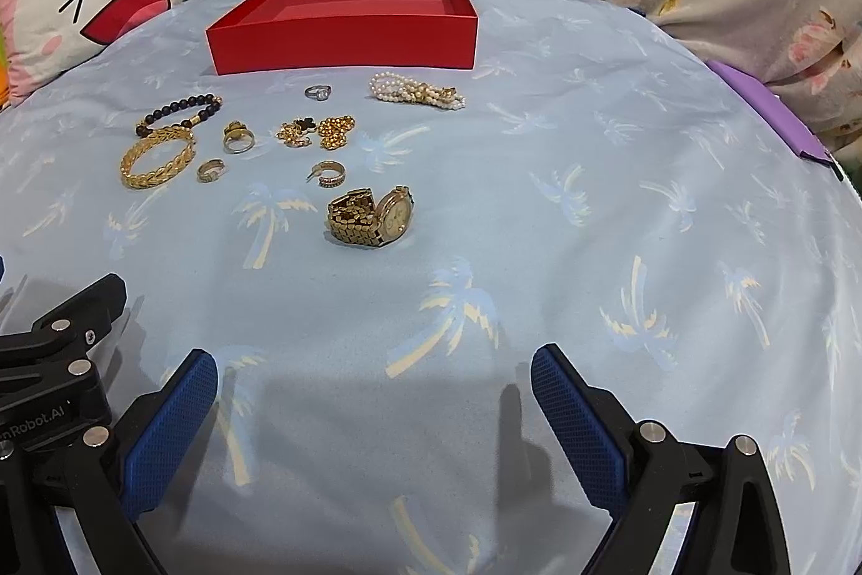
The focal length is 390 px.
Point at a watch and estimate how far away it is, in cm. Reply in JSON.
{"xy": [371, 217], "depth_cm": 16.9}
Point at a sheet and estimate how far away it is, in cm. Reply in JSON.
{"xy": [562, 231], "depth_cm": 17.4}
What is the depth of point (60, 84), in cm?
40.8
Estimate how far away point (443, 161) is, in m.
0.213
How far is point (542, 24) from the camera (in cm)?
39.0
